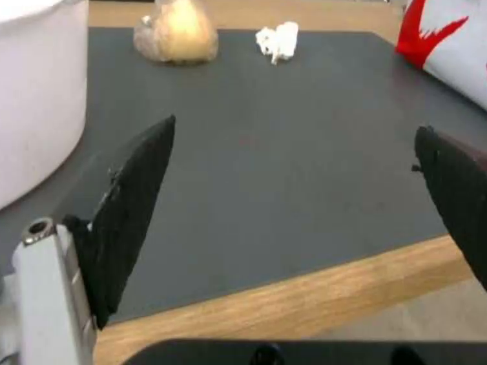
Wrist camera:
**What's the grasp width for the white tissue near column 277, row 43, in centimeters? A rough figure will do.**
Around 5 centimeters

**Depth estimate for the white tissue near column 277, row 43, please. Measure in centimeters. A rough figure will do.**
Around 43 centimeters

